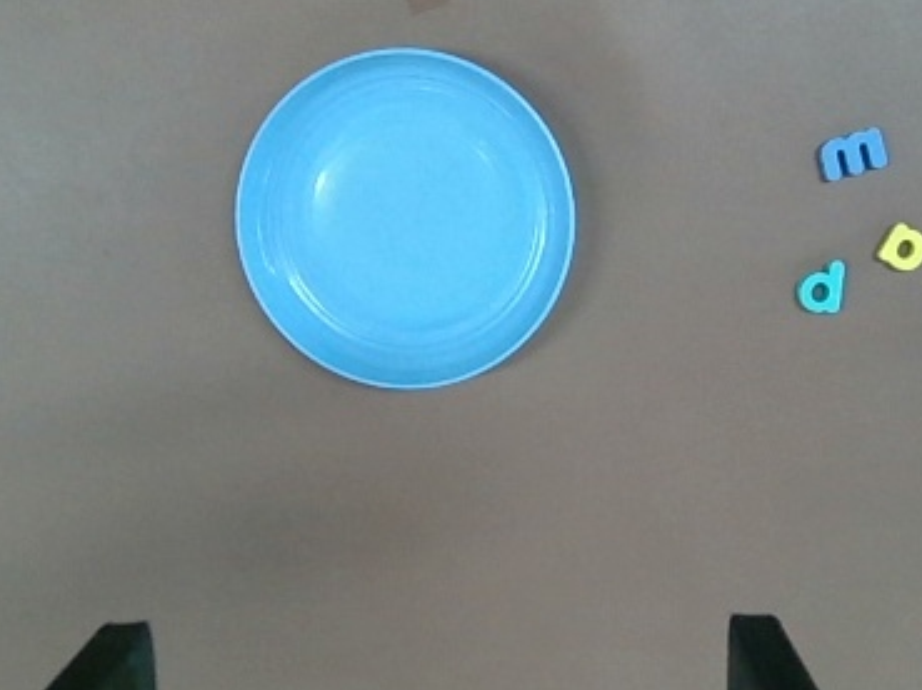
Which direction along each gripper axis, and how far, to get the fingertips on the blue plate located at (403, 208), in cm? Round it. Answer in a sentence.
Along the gripper's own axes, the blue plate located at (403, 208) is offset from the fingertips by 5 cm left, 6 cm up and 42 cm forward.
